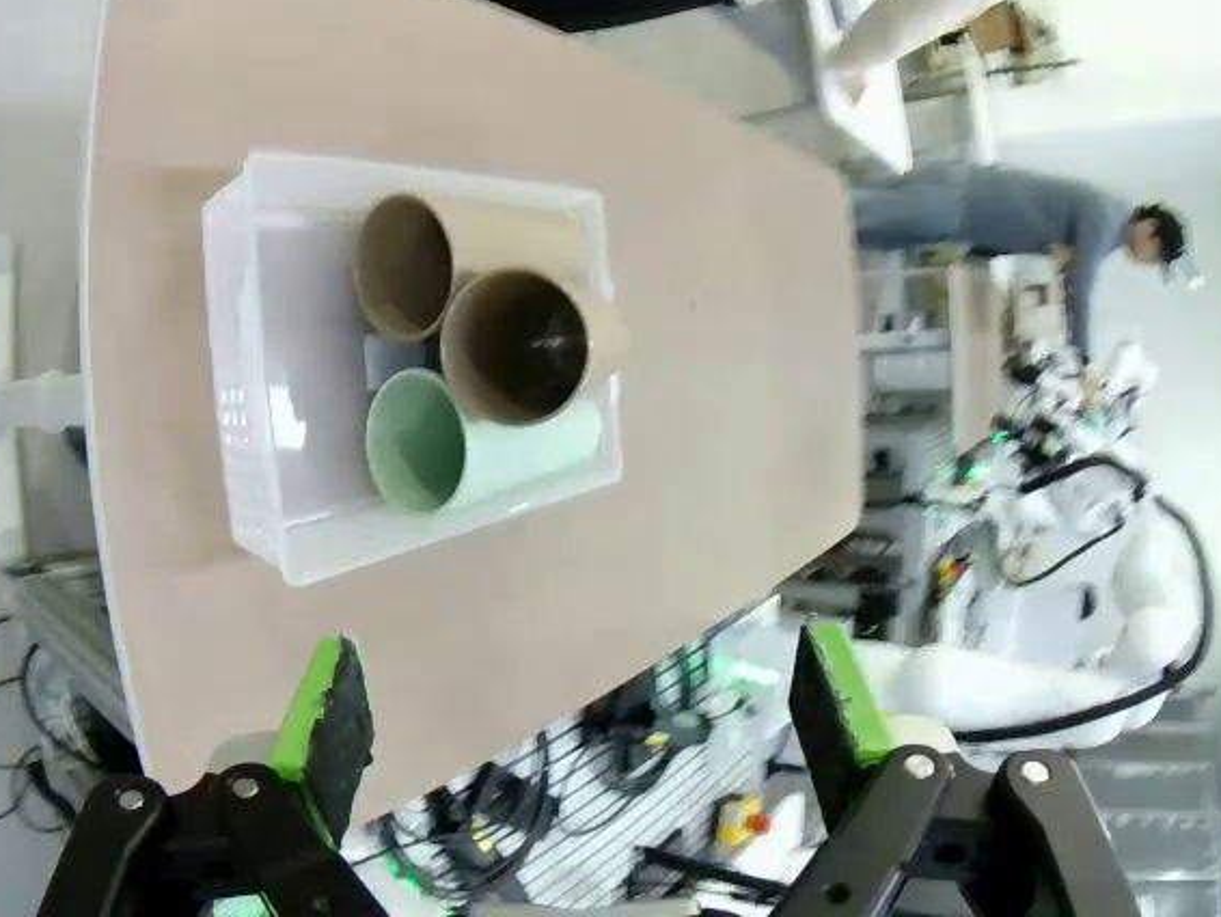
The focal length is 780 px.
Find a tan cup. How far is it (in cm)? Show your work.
Location: (417, 253)
Edges: (355, 288), (545, 212)
Size in pixels = √((545 - 355)² + (288 - 212)²) = 205 px
Real size ≈ 13.3 cm
Distance from the camera = focal length · real size / size in pixels = 780 · 13.3 / 205 = 50.6 cm
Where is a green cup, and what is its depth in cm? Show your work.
Location: (436, 458)
Edges: (367, 431), (566, 468)
Size in pixels = √((566 - 367)² + (468 - 431)²) = 202 px
Real size ≈ 13.5 cm
Distance from the camera = focal length · real size / size in pixels = 780 · 13.5 / 202 = 52.1 cm
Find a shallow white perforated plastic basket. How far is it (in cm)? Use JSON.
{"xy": [296, 361], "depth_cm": 44.8}
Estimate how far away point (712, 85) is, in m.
2.271
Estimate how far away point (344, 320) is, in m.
0.474
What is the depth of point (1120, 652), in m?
0.896
